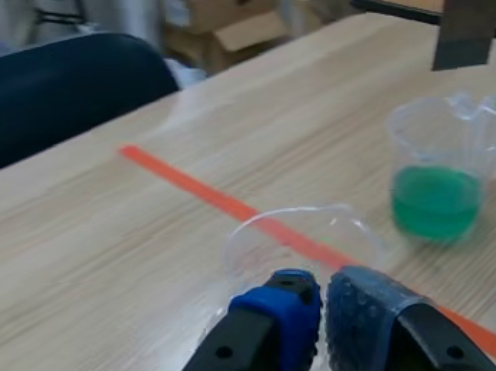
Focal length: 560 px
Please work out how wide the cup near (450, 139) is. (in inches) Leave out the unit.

3.1

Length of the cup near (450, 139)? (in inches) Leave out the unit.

4.7

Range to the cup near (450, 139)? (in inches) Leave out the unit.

19.0

